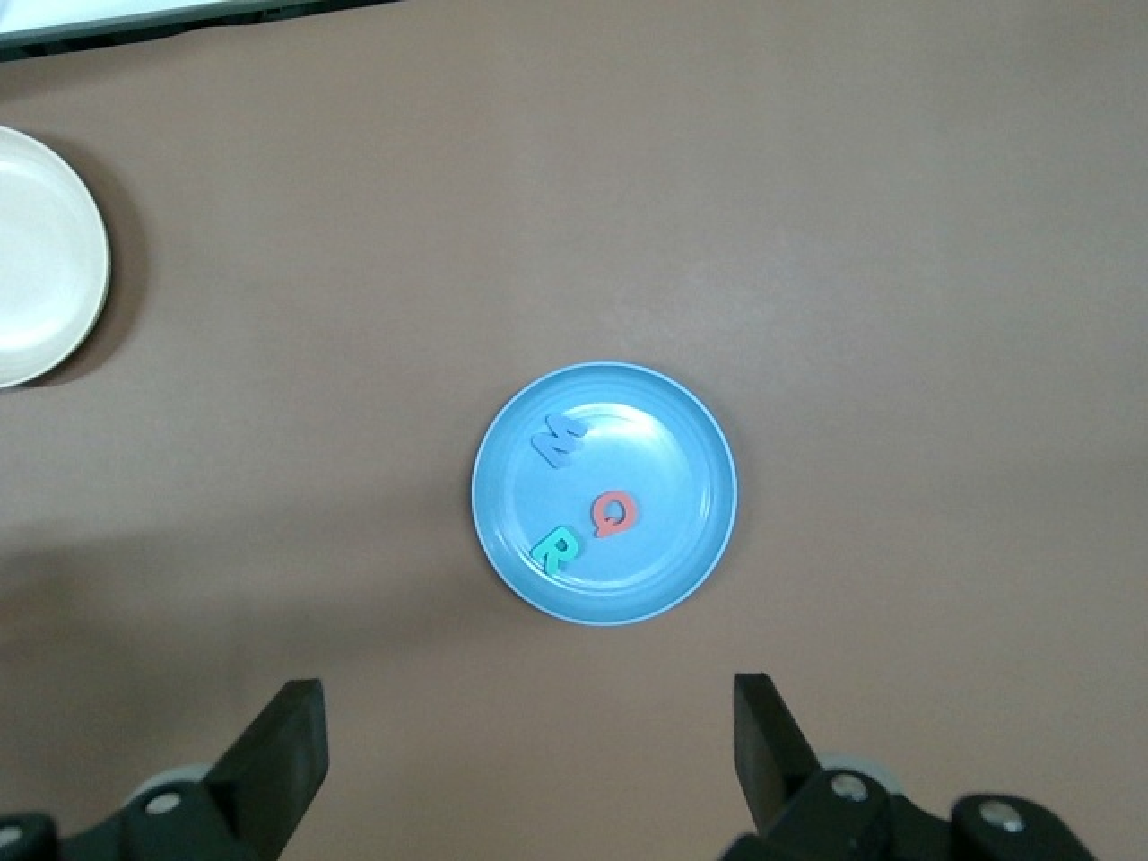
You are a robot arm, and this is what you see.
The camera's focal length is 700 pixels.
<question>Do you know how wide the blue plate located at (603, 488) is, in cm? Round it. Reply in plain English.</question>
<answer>To fit around the blue plate located at (603, 488), the fingers should spread 20cm.</answer>
